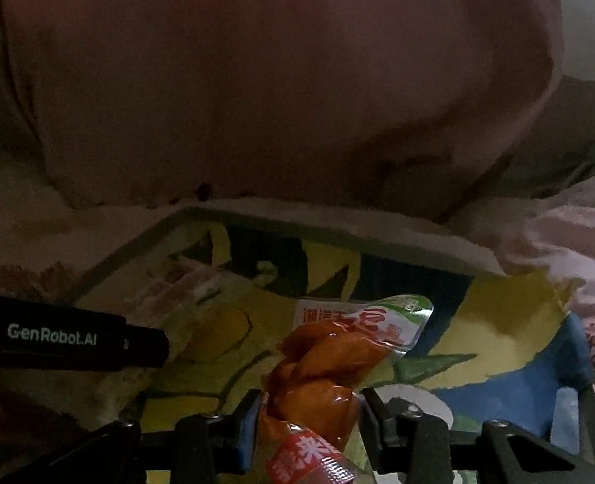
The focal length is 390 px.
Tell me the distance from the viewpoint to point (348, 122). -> 52.8 centimeters
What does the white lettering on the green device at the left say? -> The device is black, not green; it says GenRobot.AI.
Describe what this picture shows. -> In dim light, a gripper holds a clear-wrapped orange-brown snack over a colourful blue and yellow patterned surface, with pinkish fabric behind it.
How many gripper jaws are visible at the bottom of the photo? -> Two.
